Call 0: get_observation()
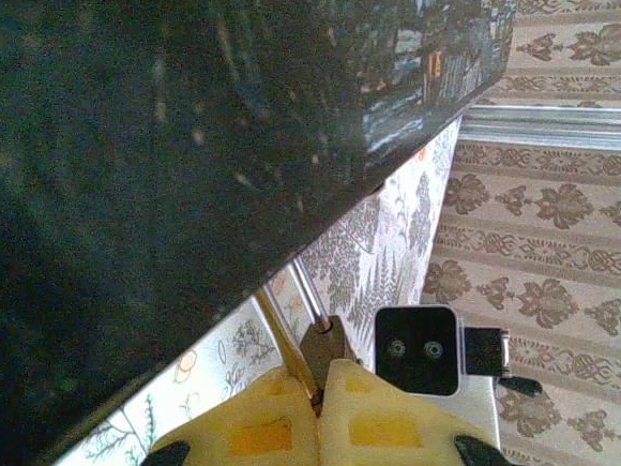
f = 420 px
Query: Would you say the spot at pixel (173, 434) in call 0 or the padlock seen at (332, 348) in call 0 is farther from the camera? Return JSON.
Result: {"estimate": "padlock seen at (332, 348) in call 0"}
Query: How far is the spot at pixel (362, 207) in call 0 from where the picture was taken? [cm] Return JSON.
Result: {"estimate_cm": 31}
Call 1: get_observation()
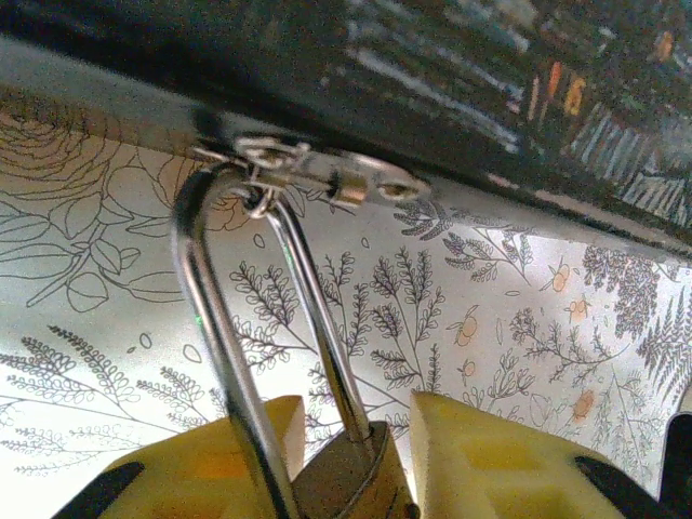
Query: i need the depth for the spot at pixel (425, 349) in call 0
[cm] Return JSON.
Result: {"estimate_cm": 20}
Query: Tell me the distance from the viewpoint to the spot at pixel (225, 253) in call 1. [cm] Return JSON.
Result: {"estimate_cm": 12}
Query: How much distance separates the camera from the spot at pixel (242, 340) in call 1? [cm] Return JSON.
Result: {"estimate_cm": 13}
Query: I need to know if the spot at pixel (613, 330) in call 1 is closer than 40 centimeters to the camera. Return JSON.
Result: {"estimate": true}
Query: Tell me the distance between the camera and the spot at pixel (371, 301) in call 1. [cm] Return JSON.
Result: {"estimate_cm": 15}
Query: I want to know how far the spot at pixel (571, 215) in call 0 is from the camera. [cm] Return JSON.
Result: {"estimate_cm": 58}
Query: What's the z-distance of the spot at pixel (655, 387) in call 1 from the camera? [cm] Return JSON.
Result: {"estimate_cm": 31}
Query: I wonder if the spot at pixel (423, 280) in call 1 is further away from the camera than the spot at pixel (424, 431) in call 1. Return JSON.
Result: {"estimate": true}
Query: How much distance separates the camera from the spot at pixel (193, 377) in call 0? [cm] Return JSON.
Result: {"estimate_cm": 17}
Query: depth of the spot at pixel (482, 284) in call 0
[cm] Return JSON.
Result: {"estimate_cm": 60}
